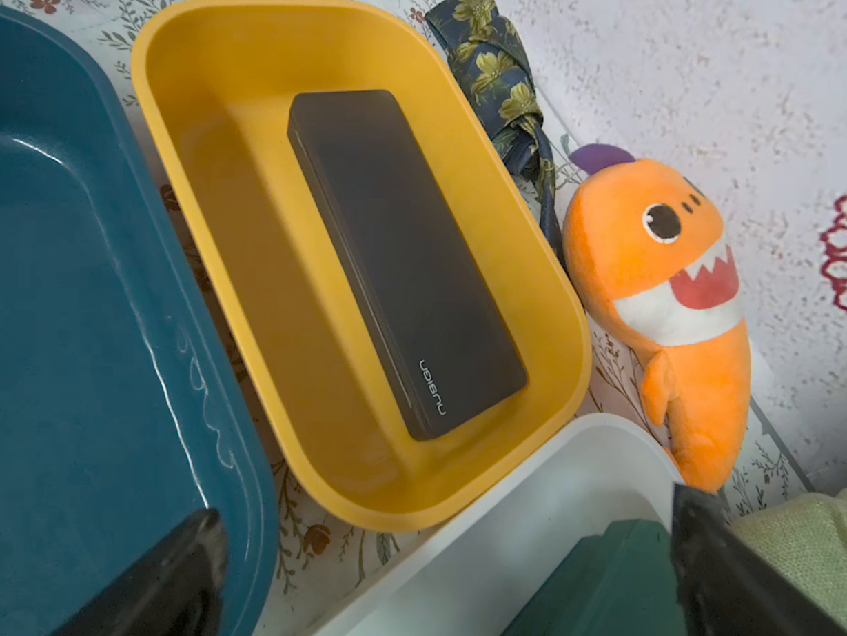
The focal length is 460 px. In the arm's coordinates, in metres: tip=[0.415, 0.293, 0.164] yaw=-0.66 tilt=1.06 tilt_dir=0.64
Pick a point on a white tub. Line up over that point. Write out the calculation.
White tub: pixel (439, 591)
Going straight down, the gripper lands at: (308, 553)
Error right in the picture ≈ 0.063 m
Error up in the picture ≈ -0.013 m
Picture right, in the arm's axes = (cos(yaw), sin(yaw)) = (cos(-0.66), sin(-0.66)) = (0.790, -0.613)
Picture up, in the arm's axes = (-sin(yaw), cos(yaw)) = (0.613, 0.790)
Move = error right × picture right + error up × picture up = 0.063 × (0.790, -0.613) + (-0.013) × (0.613, 0.790) = (0.042, -0.049) m
Target = tip + move = (0.415, 0.293) + (0.042, -0.049) = (0.457, 0.244) m
Distance to move = √(0.042² + (-0.049)²) = 0.065 m
Lined up already (within 0.02 m)? 0.065 ≥ 0.02, so no
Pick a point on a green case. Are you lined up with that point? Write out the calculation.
Green case: pixel (594, 622)
Going straight down, the gripper lands at: (308, 553)
Error right in the picture ≈ 0.116 m
Error up in the picture ≈ -0.022 m
Picture right, in the arm's axes = (cos(yaw), sin(yaw)) = (cos(-0.66), sin(-0.66)) = (0.790, -0.613)
Picture up, in the arm's axes = (-sin(yaw), cos(yaw)) = (0.613, 0.790)
Move = error right × picture right + error up × picture up = 0.116 × (0.790, -0.613) + (-0.022) × (0.613, 0.790) = (0.078, -0.088) m
Target = tip + move = (0.415, 0.293) + (0.078, -0.088) = (0.493, 0.205) m
Distance to move = √(0.078² + (-0.088)²) = 0.118 m
Lined up (within 0.02 m)? 0.118 ≥ 0.02, so no
